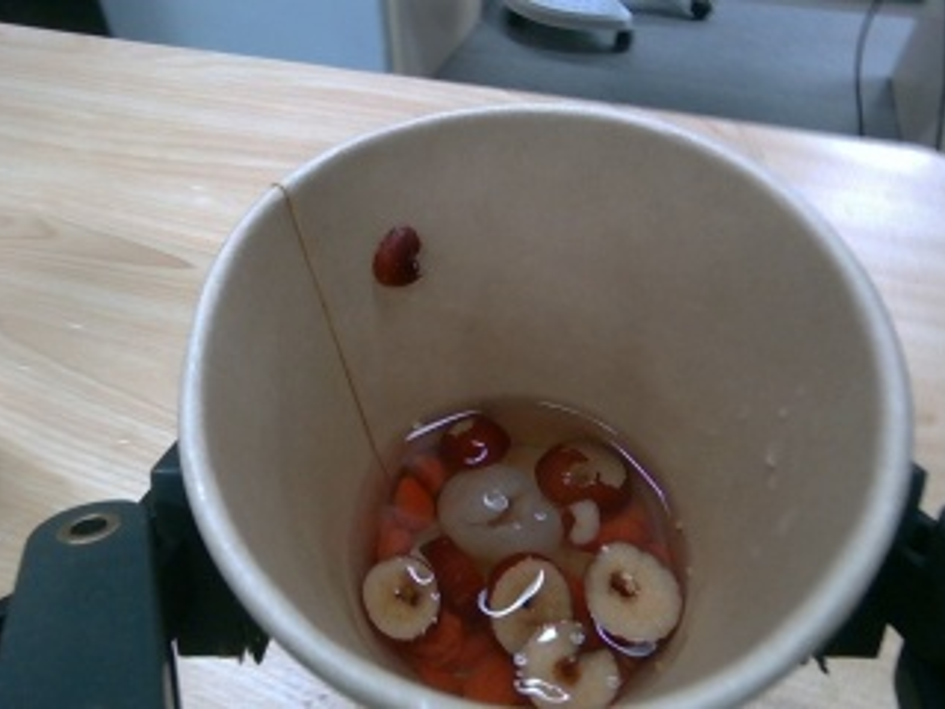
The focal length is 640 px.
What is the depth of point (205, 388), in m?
0.07
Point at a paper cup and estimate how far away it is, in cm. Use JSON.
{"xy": [535, 367], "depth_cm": 14.6}
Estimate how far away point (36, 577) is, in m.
0.06
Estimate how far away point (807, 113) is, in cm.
151.4
